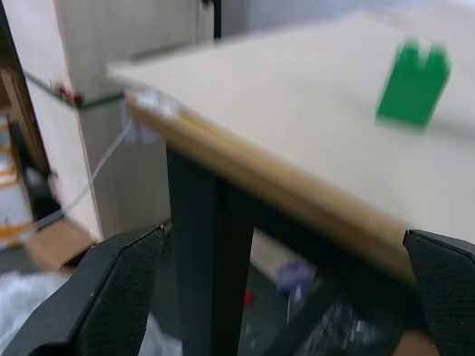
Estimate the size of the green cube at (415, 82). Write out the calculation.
True size ≈ 4.6 cm
Endpoints: (403, 123), (425, 53)
Size in pixels = sqrt((425 - 403)^2 + (123 - 53)^2) = 73 px
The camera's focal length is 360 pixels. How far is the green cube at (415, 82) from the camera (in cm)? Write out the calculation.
Distance = focal length * true size / size in pixels = 360 * 4.6 / 73 = 22.7 cm
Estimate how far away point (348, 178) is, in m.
0.190
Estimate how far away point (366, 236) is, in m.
0.173
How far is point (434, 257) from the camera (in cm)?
8.9
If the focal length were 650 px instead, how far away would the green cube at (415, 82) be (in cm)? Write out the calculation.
Distance = focal length * true size / size in pixels = 650 * 4.6 / 73 = 41.0 cm
